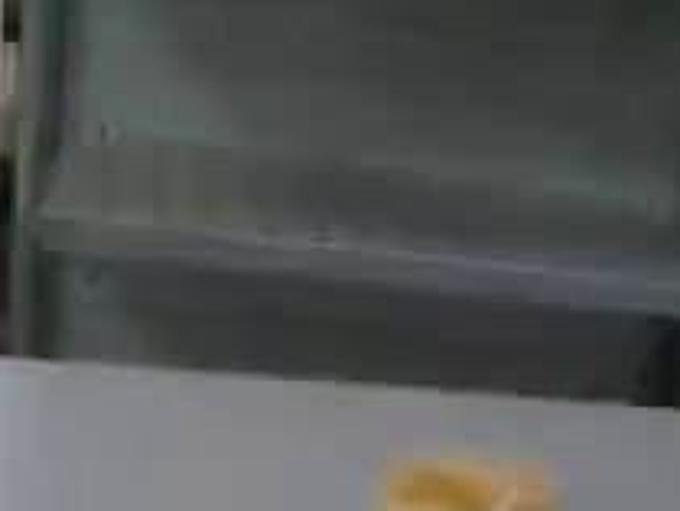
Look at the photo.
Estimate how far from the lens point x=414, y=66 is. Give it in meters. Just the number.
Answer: 1.474
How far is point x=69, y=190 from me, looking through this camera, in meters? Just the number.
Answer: 1.187
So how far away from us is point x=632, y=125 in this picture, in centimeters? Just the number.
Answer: 154.3
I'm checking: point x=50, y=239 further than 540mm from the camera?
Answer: yes
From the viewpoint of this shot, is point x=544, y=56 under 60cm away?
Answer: no
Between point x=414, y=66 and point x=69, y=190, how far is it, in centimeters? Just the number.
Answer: 51.5
